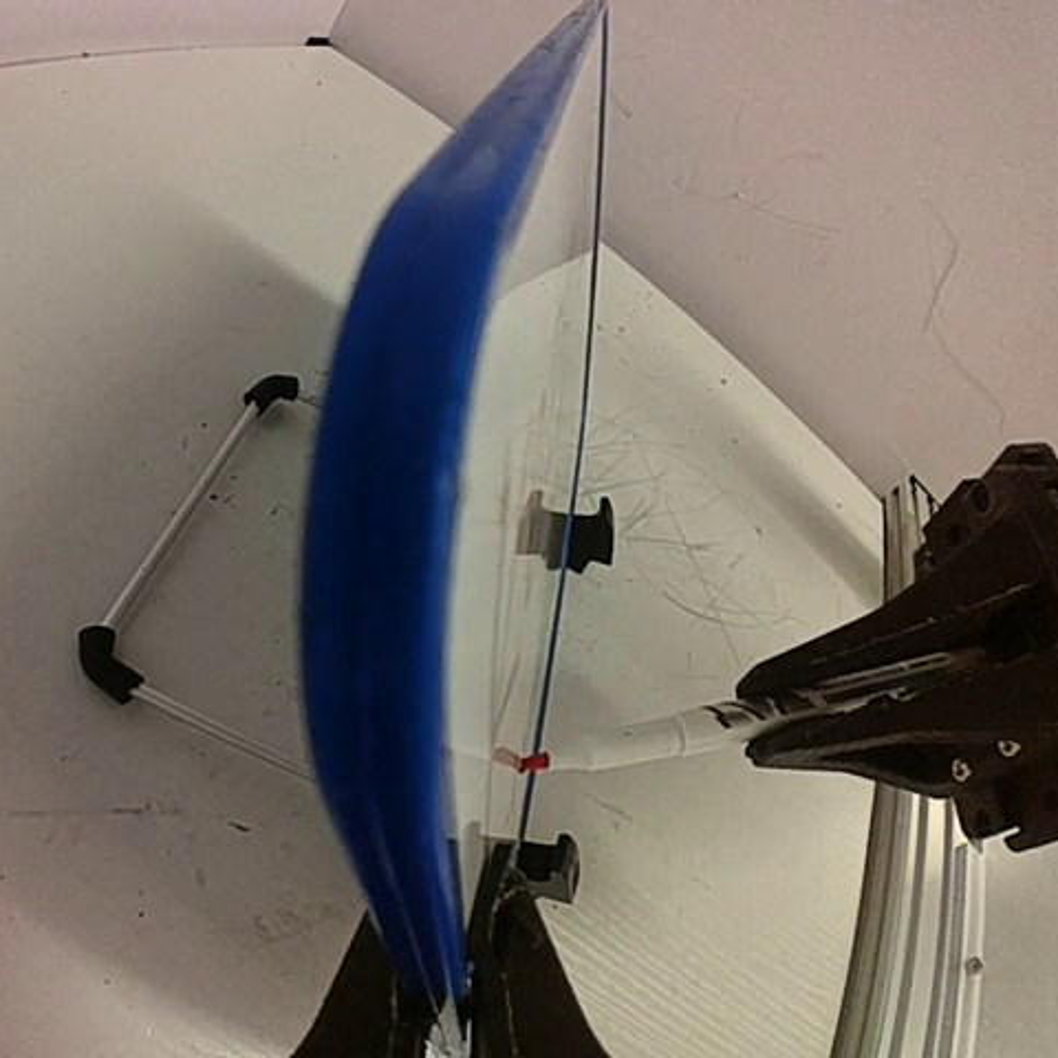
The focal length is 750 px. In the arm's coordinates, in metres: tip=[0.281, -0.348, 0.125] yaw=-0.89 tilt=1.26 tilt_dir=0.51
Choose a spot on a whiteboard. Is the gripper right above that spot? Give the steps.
Whiteboard: pixel (397, 549)
Spot straight below the gripper: (242, 983)
Gap right in the image ≈ -0.035 m (measured in the arm's xy plane; from this camera angle, the point appears right of the landing spot)
Gap up in the image ≈ 0.003 m
Image right, in the arm's axes = (cos(yaw), sin(yaw)) = (cos(-0.89), sin(-0.89)) = (0.629, -0.777)
Image up, in the arm's axes = (-sin(yaw), cos(yaw)) = (0.777, 0.629)
Move = gap right × image right + gap up × image up = -0.035 × (0.629, -0.777) + 0.003 × (0.777, 0.629) = (-0.020, 0.029) m
New position = tip + move = (0.281, -0.348) + (-0.020, 0.029) = (0.261, -0.319) m
Length of the move = √((-0.020)² + 0.029²) = 0.035 m
Lined up (within 0.02 m)? 0.035 ≥ 0.02, so no
